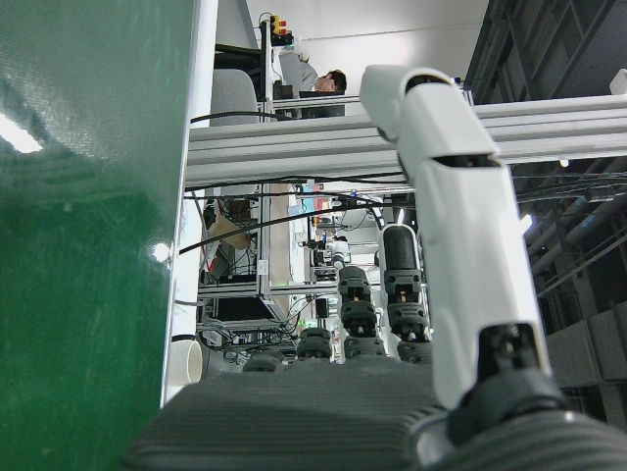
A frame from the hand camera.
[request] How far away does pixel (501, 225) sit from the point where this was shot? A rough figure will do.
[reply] 100mm
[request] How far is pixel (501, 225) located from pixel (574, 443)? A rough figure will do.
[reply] 45mm
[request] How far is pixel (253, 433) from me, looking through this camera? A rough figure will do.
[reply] 88mm
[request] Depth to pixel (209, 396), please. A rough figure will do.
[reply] 99mm
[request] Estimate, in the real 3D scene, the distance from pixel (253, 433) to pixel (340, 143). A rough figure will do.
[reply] 413mm
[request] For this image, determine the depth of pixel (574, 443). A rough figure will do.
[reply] 74mm
